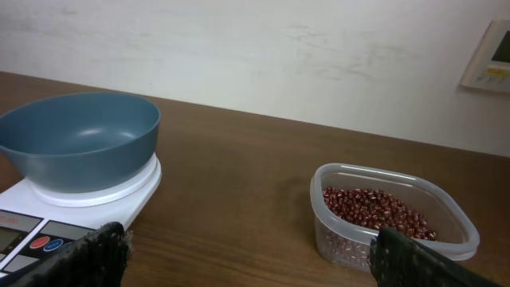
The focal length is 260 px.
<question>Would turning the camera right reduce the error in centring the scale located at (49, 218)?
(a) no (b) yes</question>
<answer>(a)</answer>
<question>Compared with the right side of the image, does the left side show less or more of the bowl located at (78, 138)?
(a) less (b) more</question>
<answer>(b)</answer>
